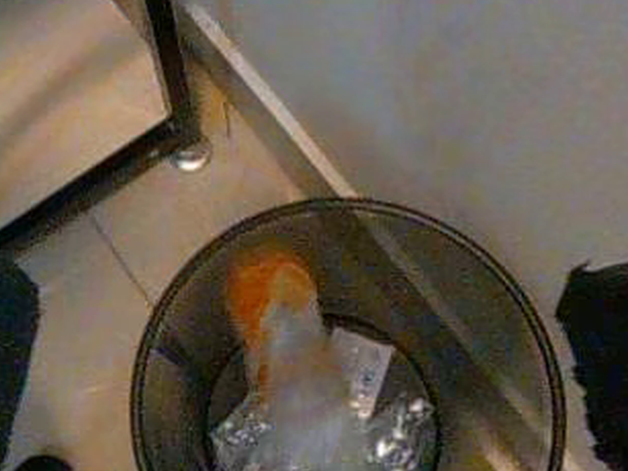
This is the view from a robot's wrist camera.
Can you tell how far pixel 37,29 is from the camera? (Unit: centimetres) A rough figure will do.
75 centimetres
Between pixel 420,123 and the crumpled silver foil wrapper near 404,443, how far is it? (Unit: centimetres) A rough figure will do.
27 centimetres
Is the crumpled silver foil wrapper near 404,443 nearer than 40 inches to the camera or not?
Yes
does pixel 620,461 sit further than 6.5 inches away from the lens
No
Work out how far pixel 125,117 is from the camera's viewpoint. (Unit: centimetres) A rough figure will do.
72 centimetres
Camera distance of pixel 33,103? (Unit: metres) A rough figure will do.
0.73 metres
